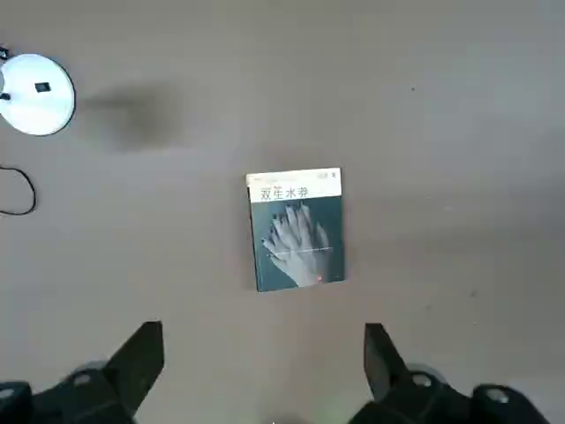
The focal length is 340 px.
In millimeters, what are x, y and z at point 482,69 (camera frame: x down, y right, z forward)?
(-253, 341, 583)

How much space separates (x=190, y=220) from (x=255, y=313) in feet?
0.72

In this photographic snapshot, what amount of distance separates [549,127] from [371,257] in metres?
0.38

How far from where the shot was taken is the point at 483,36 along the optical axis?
0.57 m

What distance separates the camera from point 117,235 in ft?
2.13

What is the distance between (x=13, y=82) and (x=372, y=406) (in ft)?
2.52

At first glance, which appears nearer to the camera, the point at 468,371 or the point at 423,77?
the point at 423,77

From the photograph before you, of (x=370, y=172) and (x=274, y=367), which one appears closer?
(x=370, y=172)

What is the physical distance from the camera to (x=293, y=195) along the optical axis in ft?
1.99

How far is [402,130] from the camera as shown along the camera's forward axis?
1.980 feet

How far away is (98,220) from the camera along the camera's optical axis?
64.7 cm

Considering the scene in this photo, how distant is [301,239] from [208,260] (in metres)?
0.18

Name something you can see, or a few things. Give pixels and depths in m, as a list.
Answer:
- book [296, 228]: 0.613 m

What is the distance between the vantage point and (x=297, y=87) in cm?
59.8

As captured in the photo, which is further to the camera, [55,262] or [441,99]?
[55,262]

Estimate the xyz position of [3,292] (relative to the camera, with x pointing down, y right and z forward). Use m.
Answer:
(0.151, -0.558, 0.676)

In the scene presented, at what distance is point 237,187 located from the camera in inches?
24.86

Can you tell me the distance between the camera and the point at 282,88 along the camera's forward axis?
59.9 centimetres
